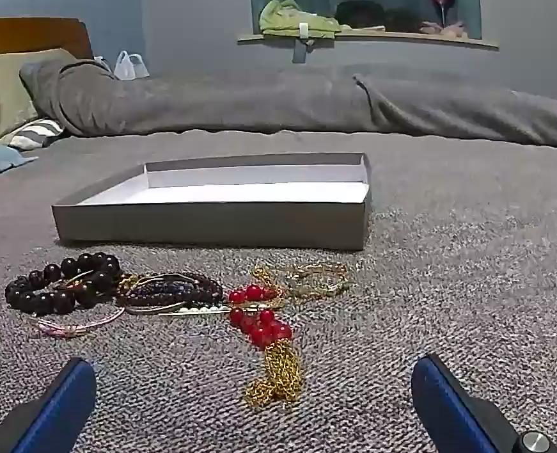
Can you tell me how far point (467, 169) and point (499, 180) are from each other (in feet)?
0.214

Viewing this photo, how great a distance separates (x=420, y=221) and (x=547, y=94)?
7.909ft

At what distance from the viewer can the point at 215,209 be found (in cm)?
29.4

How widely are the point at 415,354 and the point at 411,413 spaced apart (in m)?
0.031

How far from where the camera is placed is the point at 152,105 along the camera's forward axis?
995 millimetres

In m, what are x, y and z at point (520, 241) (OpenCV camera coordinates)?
(0.194, 0.009, 0.273)

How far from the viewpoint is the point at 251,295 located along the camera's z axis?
0.231m

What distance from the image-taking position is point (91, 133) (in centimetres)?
105.0

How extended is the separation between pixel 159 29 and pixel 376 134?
2142 millimetres

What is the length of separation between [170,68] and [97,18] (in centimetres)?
67.1

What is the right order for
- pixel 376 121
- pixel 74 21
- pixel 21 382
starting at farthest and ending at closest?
pixel 74 21 > pixel 376 121 > pixel 21 382

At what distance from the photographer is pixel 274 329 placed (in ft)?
0.599

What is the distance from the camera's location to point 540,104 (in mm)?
702

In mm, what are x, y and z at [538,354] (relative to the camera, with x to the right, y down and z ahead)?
(127, 58, 152)

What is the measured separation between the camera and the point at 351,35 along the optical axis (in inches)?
84.30

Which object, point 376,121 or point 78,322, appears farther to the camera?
point 376,121

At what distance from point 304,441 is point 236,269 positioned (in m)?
0.151

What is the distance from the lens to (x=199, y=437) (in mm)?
133

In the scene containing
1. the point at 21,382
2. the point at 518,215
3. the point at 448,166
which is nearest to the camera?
the point at 21,382

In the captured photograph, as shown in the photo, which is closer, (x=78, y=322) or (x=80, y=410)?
(x=80, y=410)

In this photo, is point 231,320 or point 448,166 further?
point 448,166

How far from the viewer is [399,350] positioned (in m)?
0.165

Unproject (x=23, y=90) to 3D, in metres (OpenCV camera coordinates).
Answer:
(-0.851, -0.481, 1.079)
